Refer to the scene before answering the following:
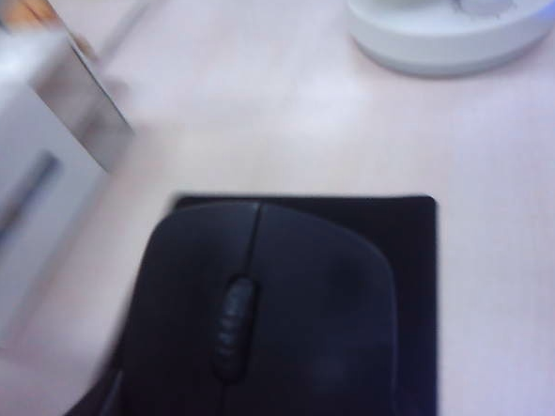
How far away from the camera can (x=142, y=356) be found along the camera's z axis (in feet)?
0.267

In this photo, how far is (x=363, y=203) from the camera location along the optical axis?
1.042ft

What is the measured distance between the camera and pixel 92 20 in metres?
0.606

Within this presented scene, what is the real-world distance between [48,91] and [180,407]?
0.350 m

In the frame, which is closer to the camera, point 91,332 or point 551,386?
point 551,386

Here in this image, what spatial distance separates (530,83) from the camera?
0.344m

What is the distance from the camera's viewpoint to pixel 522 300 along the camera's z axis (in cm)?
25.1

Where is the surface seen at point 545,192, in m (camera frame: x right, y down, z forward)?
(0.182, -0.010, 0.287)

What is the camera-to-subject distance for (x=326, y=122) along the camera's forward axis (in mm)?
378

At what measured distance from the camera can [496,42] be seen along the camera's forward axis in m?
0.343

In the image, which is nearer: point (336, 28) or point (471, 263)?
point (471, 263)

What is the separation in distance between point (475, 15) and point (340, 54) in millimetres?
130

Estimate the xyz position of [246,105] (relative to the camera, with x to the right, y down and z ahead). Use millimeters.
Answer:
(-30, -101, 419)

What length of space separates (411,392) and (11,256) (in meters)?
0.301

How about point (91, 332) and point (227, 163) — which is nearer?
point (91, 332)

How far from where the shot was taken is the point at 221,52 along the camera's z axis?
48.3 centimetres

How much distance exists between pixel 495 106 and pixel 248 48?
0.266 meters

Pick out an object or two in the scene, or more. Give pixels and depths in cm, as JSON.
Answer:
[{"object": "black mouse", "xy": [292, 308], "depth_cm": 7.4}]
